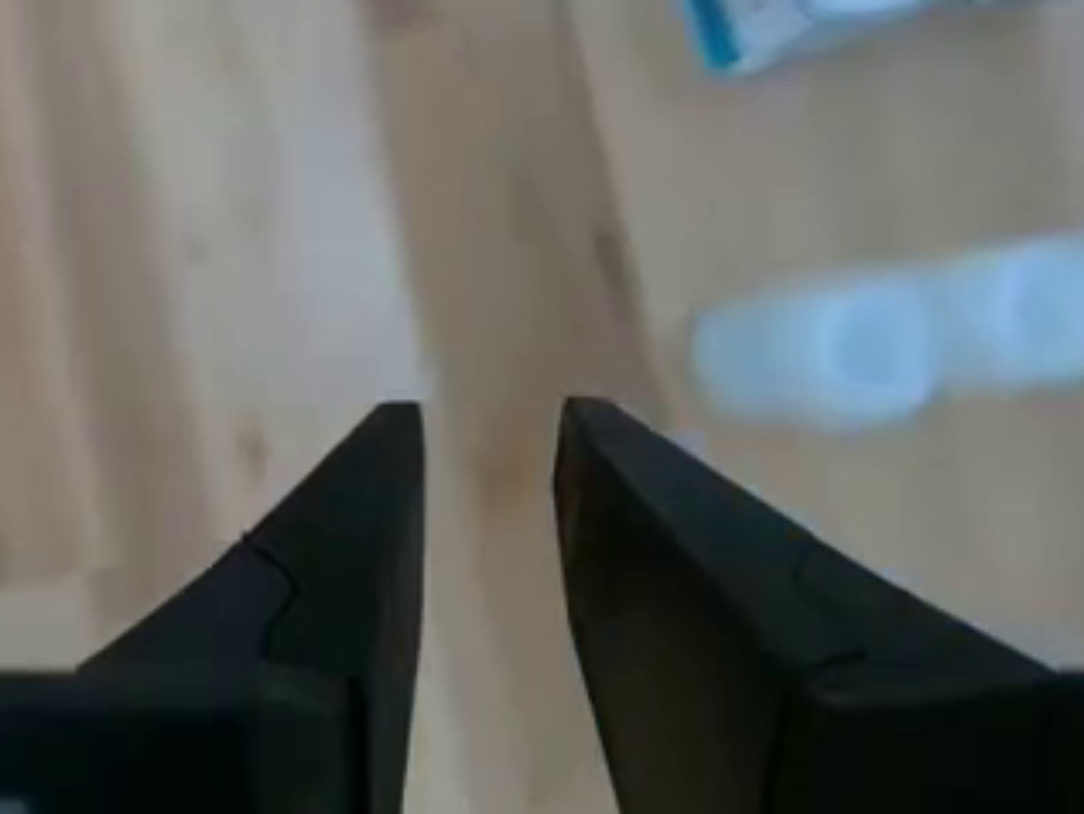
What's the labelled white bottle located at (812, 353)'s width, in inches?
1.2
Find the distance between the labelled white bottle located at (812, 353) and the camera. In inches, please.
9.7
